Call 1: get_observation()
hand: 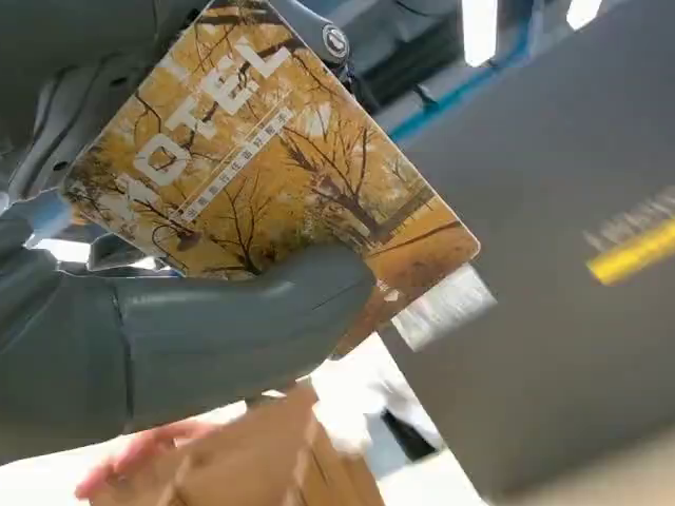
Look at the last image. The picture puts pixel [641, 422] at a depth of 11.0 inches.
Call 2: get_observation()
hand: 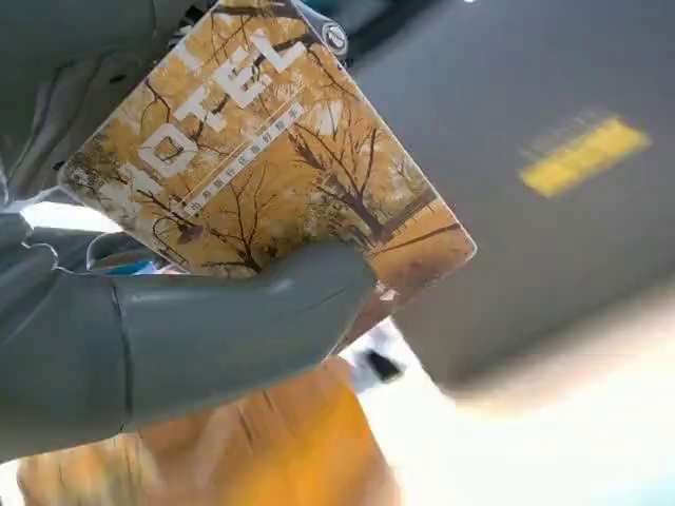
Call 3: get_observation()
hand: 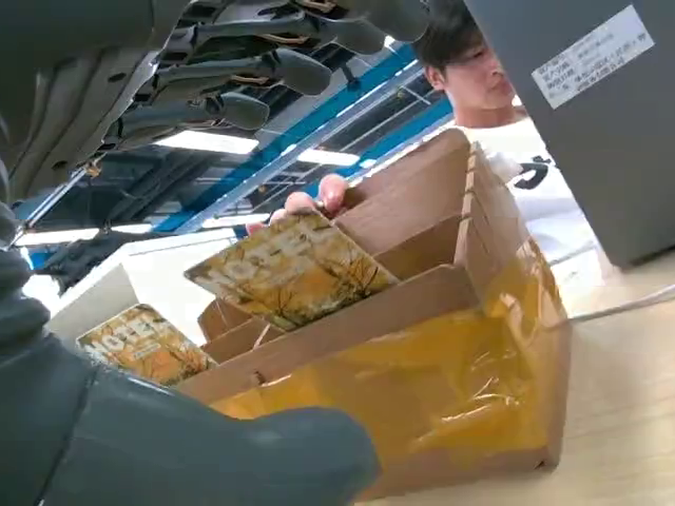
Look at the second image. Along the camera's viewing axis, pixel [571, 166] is 12.1 inches out.
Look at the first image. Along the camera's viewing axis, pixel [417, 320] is 11.8 inches out.
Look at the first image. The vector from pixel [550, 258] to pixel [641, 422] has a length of 4.6 inches.
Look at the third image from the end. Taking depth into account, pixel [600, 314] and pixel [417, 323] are 4.5 inches apart.
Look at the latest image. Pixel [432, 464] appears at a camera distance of 6.1 inches.
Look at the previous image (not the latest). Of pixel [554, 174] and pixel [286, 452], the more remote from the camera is pixel [554, 174].
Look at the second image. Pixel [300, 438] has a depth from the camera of 8.5 inches.
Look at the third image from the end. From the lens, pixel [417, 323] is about 11.8 inches away.
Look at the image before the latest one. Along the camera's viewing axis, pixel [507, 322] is 13.2 inches out.
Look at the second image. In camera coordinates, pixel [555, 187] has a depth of 12.3 inches.
